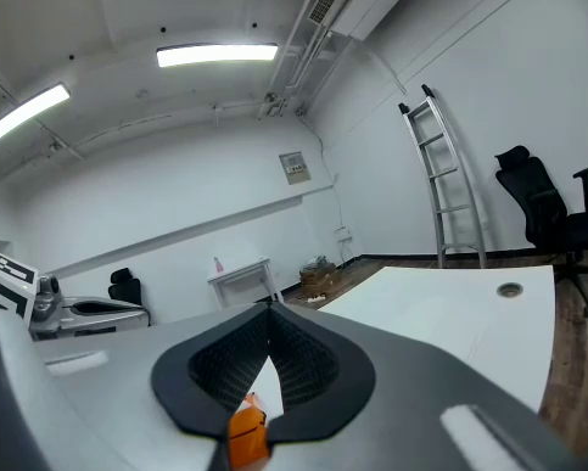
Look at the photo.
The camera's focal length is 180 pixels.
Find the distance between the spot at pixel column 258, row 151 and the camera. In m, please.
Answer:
About 2.506 meters.
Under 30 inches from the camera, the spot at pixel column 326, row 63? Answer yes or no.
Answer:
No.
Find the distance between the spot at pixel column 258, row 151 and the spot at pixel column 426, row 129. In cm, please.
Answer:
About 215.4 centimeters.
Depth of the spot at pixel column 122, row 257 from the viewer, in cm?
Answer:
About 177.7 centimeters.
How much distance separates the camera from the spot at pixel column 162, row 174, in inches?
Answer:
About 77.7 inches.
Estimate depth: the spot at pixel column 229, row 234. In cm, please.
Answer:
About 233.3 centimeters.
